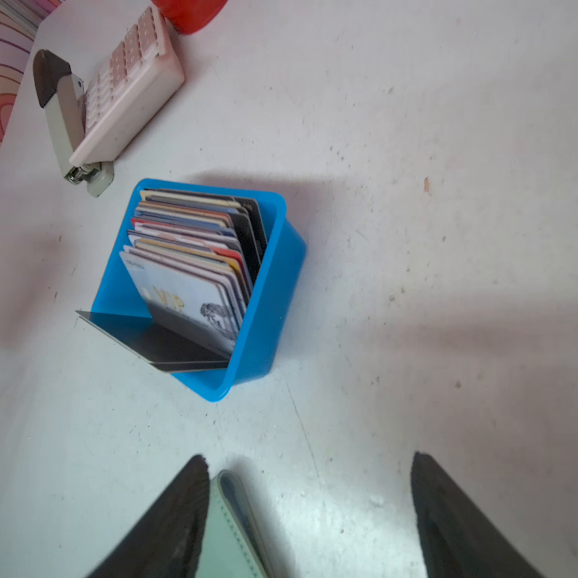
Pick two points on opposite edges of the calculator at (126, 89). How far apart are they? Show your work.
True size ≈ 12.4 cm
Opposite edges: (70, 155), (169, 40)
Size in pixels = √((169 − 70)² + (155 − 40)²) = 152 px
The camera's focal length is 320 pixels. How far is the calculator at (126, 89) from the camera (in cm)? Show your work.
Distance from the camera = focal length × true size ÷ size in pixels = 320 × 12.4 ÷ 152 = 26.1 cm
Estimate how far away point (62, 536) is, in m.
0.238
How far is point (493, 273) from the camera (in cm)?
13.6
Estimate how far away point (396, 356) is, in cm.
14.9
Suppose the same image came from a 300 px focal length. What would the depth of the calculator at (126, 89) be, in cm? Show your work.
Distance from the camera = focal length × true size ÷ size in pixels = 300 × 12.4 ÷ 152 = 24.5 cm
